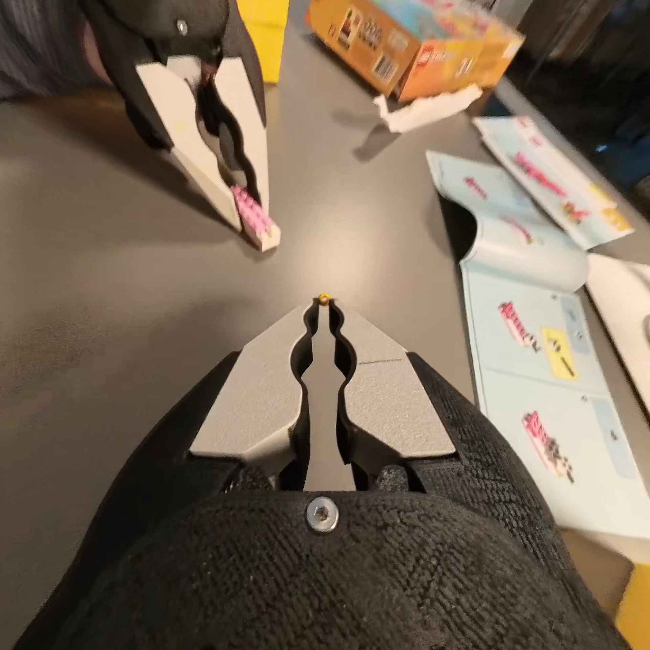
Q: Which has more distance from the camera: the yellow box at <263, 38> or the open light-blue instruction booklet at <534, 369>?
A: the yellow box
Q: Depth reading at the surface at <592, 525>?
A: about 17.3 centimeters
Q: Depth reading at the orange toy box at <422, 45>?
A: about 31.4 centimeters
